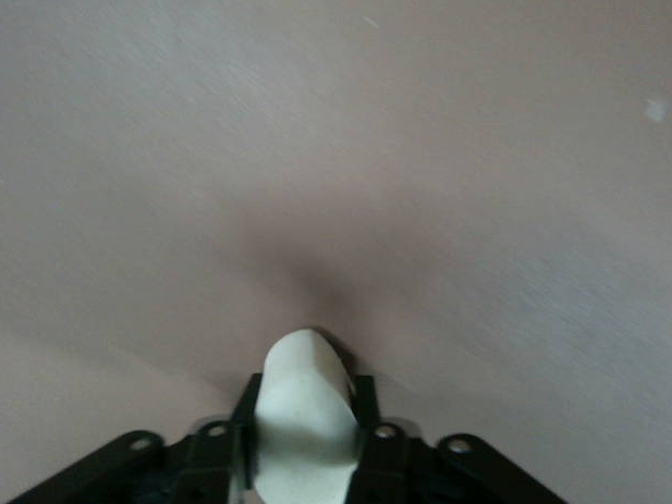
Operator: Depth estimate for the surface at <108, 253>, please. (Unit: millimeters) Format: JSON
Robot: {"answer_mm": 154}
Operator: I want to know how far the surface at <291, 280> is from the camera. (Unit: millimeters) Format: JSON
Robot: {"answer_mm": 156}
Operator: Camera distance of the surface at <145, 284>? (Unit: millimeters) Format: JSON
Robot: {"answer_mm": 157}
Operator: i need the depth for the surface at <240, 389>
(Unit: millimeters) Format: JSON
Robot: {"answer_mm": 164}
